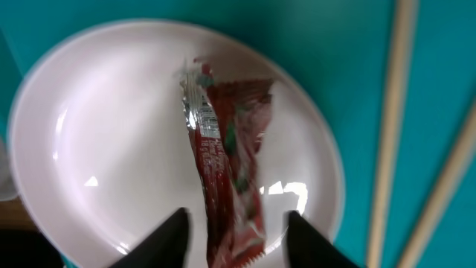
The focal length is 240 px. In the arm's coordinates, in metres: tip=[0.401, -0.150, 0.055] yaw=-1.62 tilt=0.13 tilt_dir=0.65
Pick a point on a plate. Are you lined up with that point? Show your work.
Plate: pixel (105, 170)
Spot straight below the gripper: (245, 156)
Error right in the picture ≈ -0.093 m
Error up in the picture ≈ -0.014 m
Picture right, in the arm's axes = (cos(yaw), sin(yaw)) = (cos(-1.62), sin(-1.62)) = (-0.049, -0.999)
Picture up, in the arm's axes = (-sin(yaw), cos(yaw)) = (0.999, -0.049)
Move = error right × picture right + error up × picture up = -0.093 × (-0.049, -0.999) + (-0.014) × (0.999, -0.049) = (-0.009, 0.094) m
Target = tip + move = (0.401, -0.150) + (-0.009, 0.094) = (0.392, -0.056) m
Distance to move = √((-0.009)² + 0.094²) = 0.094 m
Lined up (within 0.02 m)? 0.094 ≥ 0.02, so no
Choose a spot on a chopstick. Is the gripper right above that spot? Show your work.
Chopstick: pixel (387, 166)
Spot straight below the gripper: (245, 156)
Error right in the picture ≈ 0.086 m
Error up in the picture ≈ -0.004 m
Picture right, in the arm's axes = (cos(yaw), sin(yaw)) = (cos(-1.62), sin(-1.62)) = (-0.049, -0.999)
Picture up, in the arm's axes = (-sin(yaw), cos(yaw)) = (0.999, -0.049)
Move = error right × picture right + error up × picture up = 0.086 × (-0.049, -0.999) + (-0.004) × (0.999, -0.049) = (-0.008, -0.086) m
Target = tip + move = (0.401, -0.150) + (-0.008, -0.086) = (0.393, -0.236) m
Distance to move = √((-0.008)² + (-0.086)²) = 0.086 m
Lined up (within 0.02 m)? 0.086 ≥ 0.02, so no
